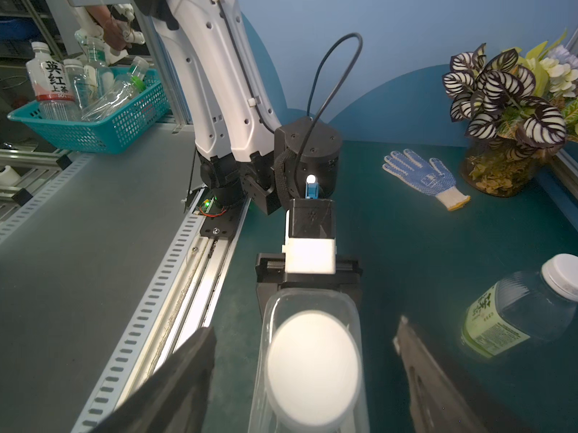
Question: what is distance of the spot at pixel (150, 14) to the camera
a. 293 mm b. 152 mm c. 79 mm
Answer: a

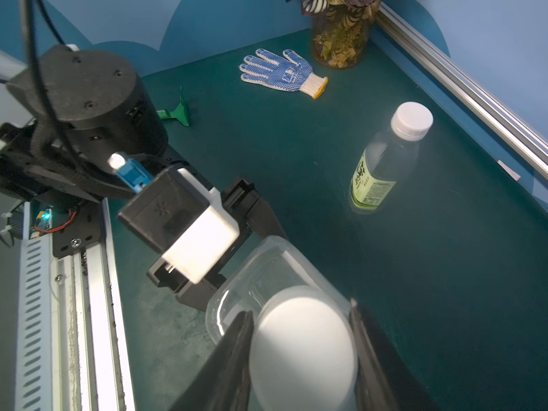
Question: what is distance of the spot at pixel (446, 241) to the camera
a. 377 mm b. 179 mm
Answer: a

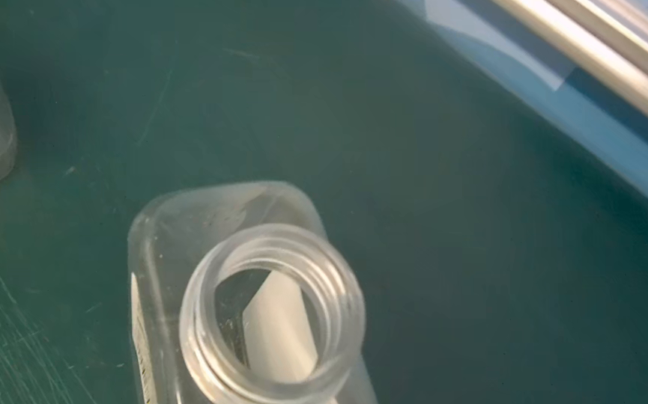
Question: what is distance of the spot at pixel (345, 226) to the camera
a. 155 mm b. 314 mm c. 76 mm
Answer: b

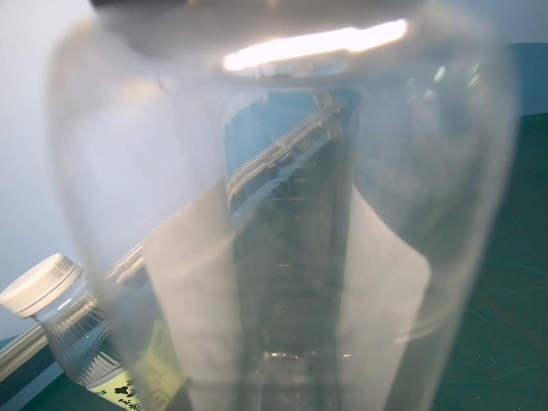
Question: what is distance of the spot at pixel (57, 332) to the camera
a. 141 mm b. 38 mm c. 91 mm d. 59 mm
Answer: a

